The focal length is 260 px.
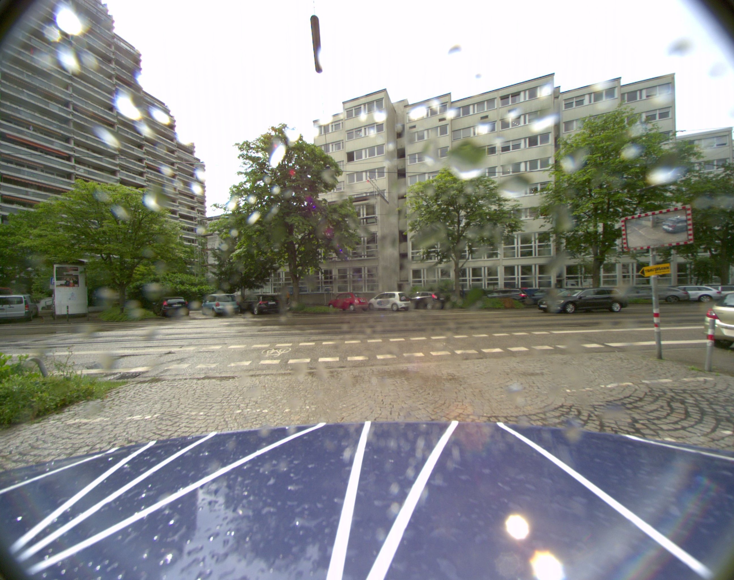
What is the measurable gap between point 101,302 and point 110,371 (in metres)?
25.9

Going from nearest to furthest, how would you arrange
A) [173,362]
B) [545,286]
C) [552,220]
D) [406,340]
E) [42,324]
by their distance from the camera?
[173,362] → [406,340] → [42,324] → [552,220] → [545,286]

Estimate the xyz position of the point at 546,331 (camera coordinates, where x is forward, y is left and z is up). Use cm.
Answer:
(986, -679, -149)

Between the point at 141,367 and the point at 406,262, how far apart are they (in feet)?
114

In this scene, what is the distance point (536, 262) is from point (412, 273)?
14277mm

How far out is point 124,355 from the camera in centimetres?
777

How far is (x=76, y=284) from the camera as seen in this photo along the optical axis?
61.5 feet

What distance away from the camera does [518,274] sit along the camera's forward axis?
30864mm

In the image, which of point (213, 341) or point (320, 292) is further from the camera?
point (320, 292)

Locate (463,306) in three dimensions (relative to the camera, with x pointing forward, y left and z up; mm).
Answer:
(20935, -7732, -1108)

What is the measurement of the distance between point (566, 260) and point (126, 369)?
133ft

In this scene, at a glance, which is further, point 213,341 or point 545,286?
point 545,286

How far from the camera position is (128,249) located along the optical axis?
18020mm

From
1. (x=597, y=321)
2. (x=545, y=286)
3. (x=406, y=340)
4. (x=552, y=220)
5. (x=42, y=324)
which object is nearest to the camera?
(x=406, y=340)

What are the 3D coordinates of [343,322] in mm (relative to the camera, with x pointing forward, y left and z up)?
(13594, 1304, -1572)

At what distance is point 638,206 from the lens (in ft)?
62.9

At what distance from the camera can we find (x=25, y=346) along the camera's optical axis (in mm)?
9248

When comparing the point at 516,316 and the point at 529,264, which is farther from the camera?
the point at 529,264

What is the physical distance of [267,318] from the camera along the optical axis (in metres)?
17.5

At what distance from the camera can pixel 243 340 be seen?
30.6 ft

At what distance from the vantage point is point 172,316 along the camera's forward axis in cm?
1969

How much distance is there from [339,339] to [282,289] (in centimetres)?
2565

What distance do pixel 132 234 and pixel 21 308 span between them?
7901 mm
